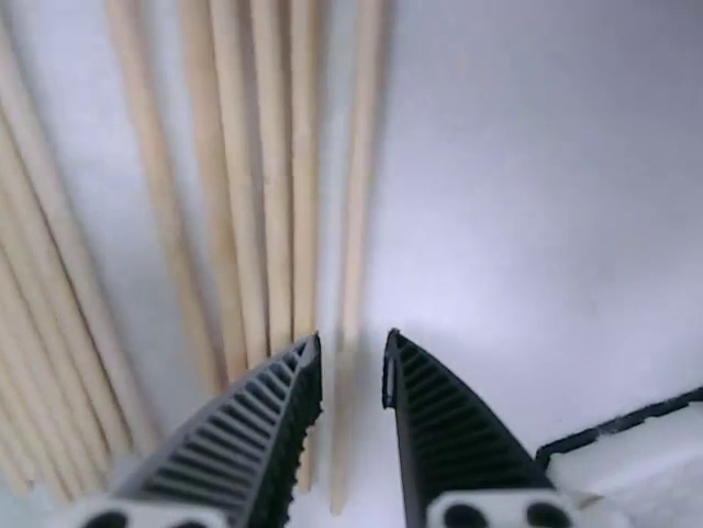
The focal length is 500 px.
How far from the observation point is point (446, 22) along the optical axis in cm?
10.1

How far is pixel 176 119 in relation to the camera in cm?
11.2

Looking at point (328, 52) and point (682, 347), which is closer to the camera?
point (328, 52)

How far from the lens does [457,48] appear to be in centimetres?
10.3

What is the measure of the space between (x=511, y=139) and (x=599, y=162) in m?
0.023

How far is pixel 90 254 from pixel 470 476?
0.334ft

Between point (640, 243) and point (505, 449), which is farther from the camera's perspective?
point (640, 243)

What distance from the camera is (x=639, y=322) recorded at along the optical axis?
0.463 ft

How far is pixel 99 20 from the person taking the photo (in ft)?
0.330

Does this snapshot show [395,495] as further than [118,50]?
Yes

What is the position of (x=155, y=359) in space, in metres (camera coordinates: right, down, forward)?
(-0.054, 0.029, 0.145)

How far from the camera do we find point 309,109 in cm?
10.7

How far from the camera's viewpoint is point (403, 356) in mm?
119

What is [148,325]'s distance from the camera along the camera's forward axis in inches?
5.45

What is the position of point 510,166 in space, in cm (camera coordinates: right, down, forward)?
(3.9, -2.1, 11.6)

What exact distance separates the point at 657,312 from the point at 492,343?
0.150 feet

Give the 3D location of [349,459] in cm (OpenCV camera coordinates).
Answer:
(0.3, 6.6, 16.4)

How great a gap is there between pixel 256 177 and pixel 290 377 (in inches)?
1.83

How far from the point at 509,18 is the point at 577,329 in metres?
0.087

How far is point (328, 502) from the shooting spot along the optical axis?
175 mm

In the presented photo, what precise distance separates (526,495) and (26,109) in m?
0.121
